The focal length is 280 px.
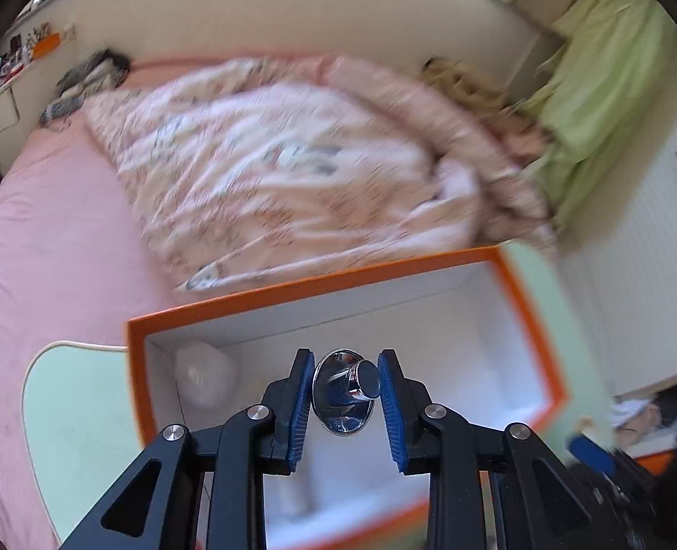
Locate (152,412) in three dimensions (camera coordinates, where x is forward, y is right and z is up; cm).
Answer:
(9.9, -8.7, -6.3)

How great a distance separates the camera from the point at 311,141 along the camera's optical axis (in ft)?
0.930

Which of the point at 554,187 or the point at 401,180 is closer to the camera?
the point at 401,180

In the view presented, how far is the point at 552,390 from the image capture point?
0.470ft

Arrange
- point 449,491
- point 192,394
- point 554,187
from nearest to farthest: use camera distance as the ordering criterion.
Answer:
point 449,491 < point 192,394 < point 554,187

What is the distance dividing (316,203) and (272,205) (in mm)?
44

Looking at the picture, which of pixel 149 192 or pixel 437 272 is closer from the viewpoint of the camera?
pixel 437 272

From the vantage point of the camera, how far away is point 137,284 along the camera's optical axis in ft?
1.296

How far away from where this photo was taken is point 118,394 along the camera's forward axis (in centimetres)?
13.6

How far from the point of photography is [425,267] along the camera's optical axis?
0.550ft

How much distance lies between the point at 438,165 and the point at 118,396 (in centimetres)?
43.3

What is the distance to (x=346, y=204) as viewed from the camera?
0.936 feet

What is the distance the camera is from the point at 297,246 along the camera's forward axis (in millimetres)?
270

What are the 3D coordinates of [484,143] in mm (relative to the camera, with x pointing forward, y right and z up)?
(321, 199, 183)

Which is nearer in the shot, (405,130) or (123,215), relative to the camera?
(405,130)

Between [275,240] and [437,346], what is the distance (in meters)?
0.177

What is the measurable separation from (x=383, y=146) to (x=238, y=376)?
11.54 inches

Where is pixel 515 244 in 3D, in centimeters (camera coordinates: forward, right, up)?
(29.4, 21.4, 3.9)

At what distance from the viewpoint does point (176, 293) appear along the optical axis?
0.362 meters

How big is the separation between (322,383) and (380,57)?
1.129 meters

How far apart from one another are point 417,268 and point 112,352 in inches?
8.54

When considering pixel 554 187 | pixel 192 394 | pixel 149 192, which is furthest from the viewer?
pixel 554 187

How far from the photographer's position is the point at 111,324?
1.154 ft
